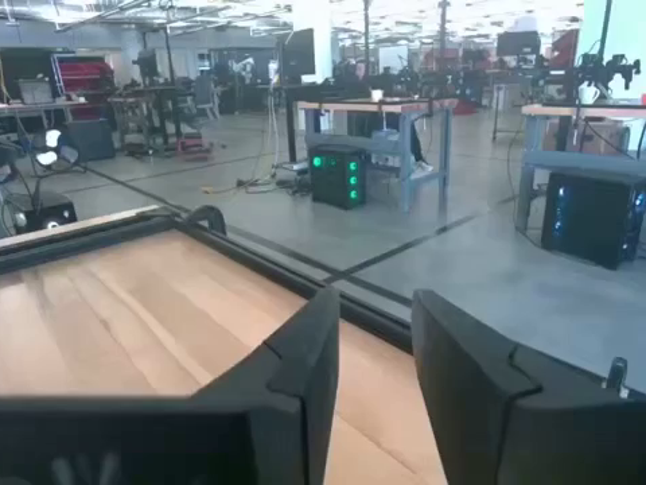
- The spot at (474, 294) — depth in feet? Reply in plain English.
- The camera sees the spot at (474, 294) at a depth of 7.2 feet.
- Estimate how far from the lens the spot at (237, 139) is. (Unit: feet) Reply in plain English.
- The camera sees the spot at (237, 139) at a depth of 16.9 feet.
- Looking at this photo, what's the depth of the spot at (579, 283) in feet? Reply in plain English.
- The distance from the camera to the spot at (579, 283) is 7.2 feet.
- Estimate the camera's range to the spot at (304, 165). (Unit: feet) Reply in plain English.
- The spot at (304, 165) has a depth from the camera of 14.4 feet.
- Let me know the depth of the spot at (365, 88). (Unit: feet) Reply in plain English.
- The depth of the spot at (365, 88) is 12.1 feet.
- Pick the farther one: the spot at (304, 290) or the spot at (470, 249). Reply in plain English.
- Depth comparison of the spot at (304, 290) and the spot at (470, 249): the farther is the spot at (470, 249).
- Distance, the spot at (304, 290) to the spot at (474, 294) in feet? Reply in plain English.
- distance from the spot at (304, 290) to the spot at (474, 294) is roughly 6.1 feet
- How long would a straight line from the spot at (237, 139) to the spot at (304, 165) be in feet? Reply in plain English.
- In the real scene, the spot at (237, 139) and the spot at (304, 165) are separated by 3.9 feet, point to point.
